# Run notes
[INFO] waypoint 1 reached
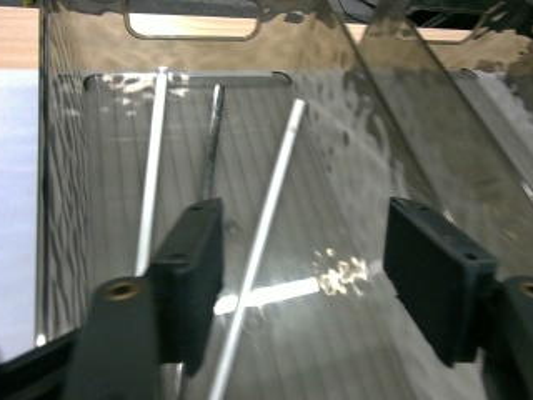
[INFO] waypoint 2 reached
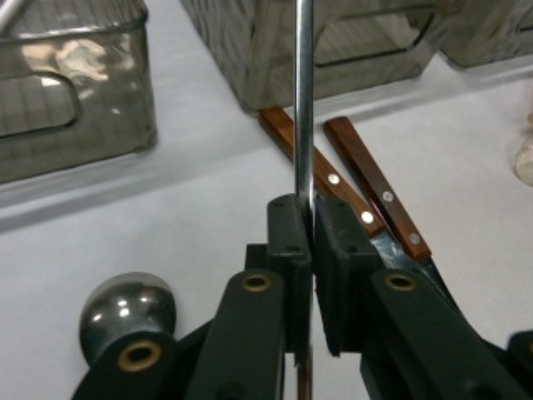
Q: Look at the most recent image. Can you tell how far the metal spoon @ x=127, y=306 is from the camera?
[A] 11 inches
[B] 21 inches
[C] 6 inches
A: C
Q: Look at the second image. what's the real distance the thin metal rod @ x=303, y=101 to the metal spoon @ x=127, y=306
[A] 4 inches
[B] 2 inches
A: A
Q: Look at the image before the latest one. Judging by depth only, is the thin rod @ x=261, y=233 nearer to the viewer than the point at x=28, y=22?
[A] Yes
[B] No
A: A
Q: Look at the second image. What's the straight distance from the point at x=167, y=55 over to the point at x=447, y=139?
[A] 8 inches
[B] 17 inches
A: A
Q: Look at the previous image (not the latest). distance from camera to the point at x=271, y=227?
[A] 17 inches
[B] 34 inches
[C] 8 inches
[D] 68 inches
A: C
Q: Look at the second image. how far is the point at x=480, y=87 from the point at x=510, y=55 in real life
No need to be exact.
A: 2 inches
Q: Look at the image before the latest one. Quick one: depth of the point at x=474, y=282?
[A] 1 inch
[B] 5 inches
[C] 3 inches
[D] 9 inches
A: C
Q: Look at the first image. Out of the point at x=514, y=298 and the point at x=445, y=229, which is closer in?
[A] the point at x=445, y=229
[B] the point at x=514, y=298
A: B
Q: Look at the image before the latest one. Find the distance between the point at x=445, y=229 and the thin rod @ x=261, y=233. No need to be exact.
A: 5 inches
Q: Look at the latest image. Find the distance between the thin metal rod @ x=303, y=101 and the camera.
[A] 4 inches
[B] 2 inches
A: A
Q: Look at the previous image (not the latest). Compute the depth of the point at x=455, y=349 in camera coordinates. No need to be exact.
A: 3 inches
